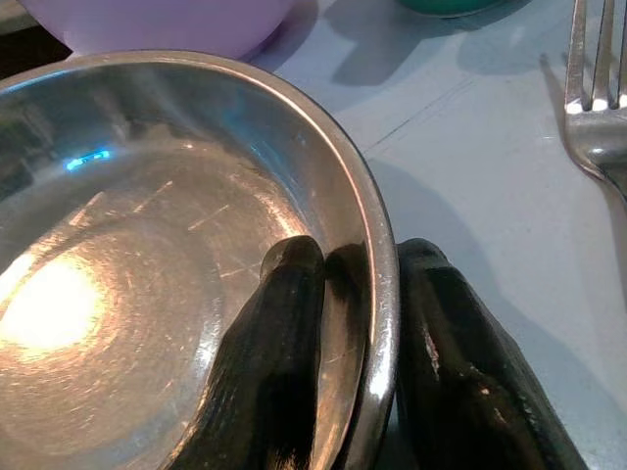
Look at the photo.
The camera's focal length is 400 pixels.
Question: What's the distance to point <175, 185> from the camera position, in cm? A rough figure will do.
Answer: About 15 centimetres

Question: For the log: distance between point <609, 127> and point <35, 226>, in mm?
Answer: About 191 millimetres

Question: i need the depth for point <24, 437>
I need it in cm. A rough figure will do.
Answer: About 11 centimetres

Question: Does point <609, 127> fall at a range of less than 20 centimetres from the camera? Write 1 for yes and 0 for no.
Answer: 1

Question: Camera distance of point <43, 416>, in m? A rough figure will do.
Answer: About 0.11 metres

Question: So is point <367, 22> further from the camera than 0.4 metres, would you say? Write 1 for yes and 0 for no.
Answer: 0

